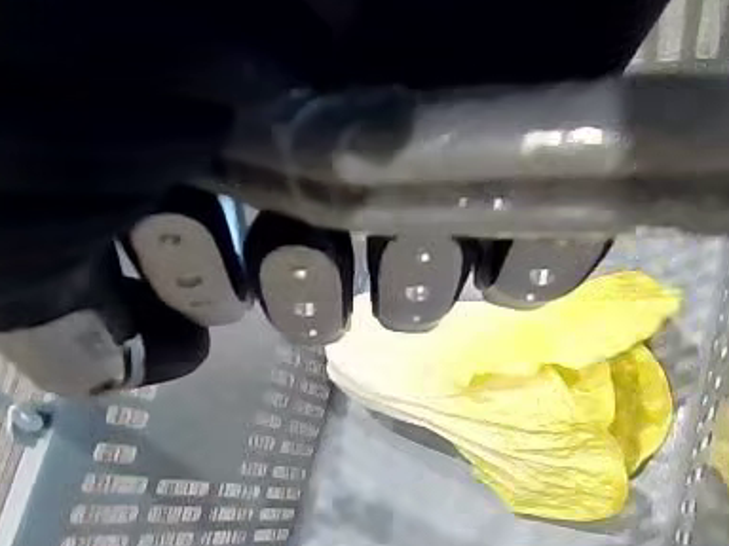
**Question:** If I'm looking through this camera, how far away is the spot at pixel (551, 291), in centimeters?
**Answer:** 9.9 cm

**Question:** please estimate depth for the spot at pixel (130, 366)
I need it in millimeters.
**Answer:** 92 mm

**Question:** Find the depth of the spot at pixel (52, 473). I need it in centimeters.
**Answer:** 21.8 cm

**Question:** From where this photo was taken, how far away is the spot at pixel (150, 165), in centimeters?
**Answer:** 6.4 cm

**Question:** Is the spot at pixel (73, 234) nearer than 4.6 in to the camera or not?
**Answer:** yep

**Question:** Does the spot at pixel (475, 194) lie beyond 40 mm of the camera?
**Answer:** yep

